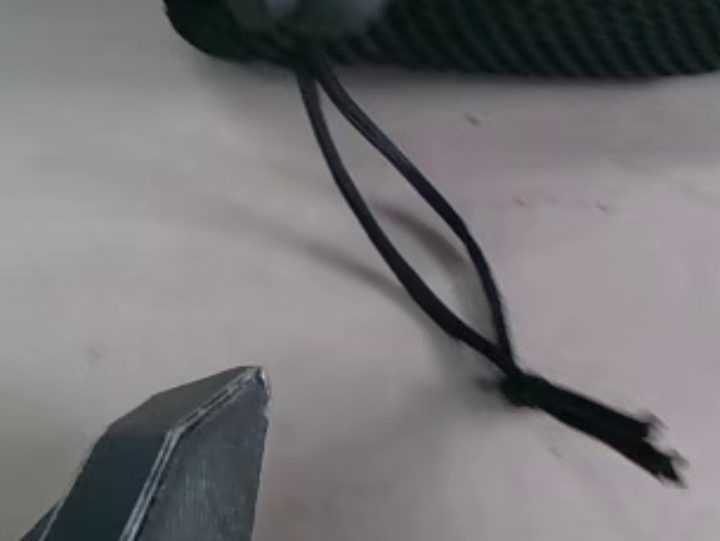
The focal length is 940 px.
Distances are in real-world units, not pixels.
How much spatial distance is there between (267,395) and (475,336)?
3.2cm

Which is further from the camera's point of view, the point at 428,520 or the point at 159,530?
the point at 428,520

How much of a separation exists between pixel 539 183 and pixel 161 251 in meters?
0.061

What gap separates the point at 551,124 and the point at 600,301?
38mm

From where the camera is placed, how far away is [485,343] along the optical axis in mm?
132

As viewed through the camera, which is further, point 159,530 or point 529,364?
point 529,364

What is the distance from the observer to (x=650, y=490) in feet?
0.392

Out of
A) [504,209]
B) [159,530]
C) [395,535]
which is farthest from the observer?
[504,209]

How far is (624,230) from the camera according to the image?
14.6 cm

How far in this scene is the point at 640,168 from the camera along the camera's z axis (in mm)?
155

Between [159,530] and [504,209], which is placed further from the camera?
[504,209]

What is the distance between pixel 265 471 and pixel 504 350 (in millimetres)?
38

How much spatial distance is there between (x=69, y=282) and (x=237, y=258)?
0.91 inches

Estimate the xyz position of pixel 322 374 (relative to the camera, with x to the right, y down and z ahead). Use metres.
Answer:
(-0.005, 0.014, 0.127)

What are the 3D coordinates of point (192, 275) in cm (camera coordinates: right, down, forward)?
(-2.4, 0.1, 13.4)

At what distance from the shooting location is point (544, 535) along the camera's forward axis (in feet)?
0.379

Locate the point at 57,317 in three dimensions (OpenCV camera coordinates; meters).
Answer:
(-0.040, 0.006, 0.127)

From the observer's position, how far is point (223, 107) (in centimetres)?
15.2

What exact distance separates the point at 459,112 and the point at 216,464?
0.297 ft

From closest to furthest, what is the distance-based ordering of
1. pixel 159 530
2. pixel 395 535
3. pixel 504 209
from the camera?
pixel 159 530 → pixel 395 535 → pixel 504 209

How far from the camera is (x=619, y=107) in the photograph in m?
0.164

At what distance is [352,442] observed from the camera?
0.121 m

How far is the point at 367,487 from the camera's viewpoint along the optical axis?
118mm
